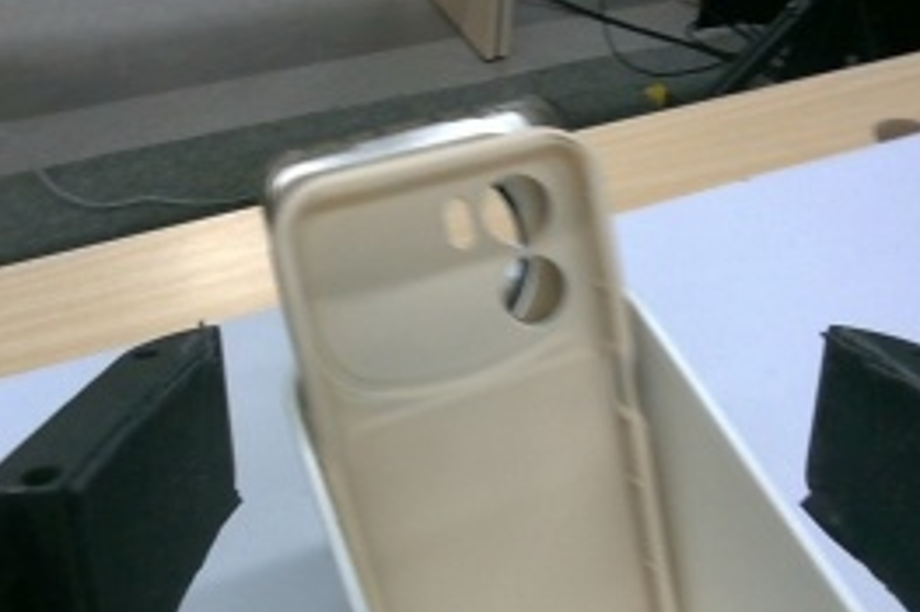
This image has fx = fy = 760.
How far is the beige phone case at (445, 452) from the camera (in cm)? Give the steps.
Real size ≈ 8.5 cm
Opposite edges: (321, 474), (642, 419)
Apparent size = √((642 − 321)² + (474 − 419)²) = 326 px
Depth = focal length × real size / apparent size = 760 × 8.5 / 326 = 19.8 cm
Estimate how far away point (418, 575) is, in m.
0.193
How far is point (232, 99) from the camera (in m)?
1.698
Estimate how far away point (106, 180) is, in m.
1.512
